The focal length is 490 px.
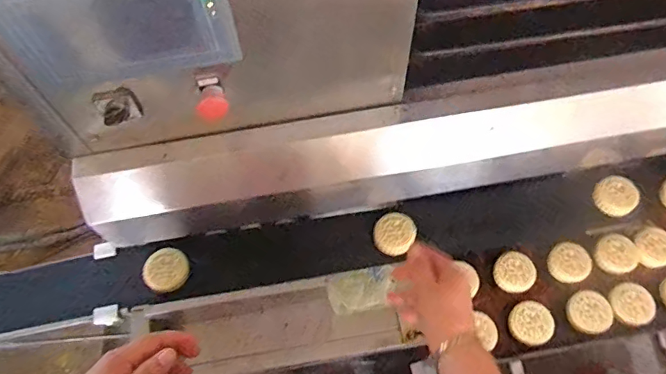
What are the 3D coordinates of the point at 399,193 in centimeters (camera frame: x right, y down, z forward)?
(11.5, 1.2, 84.5)

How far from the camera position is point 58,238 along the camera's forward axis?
1.621m

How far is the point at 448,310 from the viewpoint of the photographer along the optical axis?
20.59 inches

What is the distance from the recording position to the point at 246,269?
34.49 inches

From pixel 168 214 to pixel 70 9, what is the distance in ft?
1.113

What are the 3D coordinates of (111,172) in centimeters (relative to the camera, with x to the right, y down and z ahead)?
(-31.9, -2.1, 70.8)

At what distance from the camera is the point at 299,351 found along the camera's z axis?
90.4 cm

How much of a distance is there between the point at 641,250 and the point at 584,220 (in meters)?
0.115

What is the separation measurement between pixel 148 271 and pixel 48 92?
361mm

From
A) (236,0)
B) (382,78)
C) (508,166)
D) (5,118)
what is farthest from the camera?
(5,118)

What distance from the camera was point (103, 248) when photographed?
87.6 cm

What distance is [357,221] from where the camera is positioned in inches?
34.69

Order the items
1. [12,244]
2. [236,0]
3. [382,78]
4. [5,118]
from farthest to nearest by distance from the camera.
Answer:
[5,118] → [12,244] → [382,78] → [236,0]

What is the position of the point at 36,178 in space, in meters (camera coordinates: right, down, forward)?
(-1.049, -0.028, 1.741)

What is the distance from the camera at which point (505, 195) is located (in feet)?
2.902

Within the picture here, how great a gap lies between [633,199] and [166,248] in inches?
32.94

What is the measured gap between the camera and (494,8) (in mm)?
693

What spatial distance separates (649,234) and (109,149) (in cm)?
93.6

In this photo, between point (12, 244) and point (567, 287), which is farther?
point (12, 244)

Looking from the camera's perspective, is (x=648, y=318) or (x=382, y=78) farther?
(x=648, y=318)

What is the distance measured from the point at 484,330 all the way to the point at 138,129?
0.641 metres

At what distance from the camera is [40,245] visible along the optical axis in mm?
1598

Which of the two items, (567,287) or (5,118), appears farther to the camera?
(5,118)
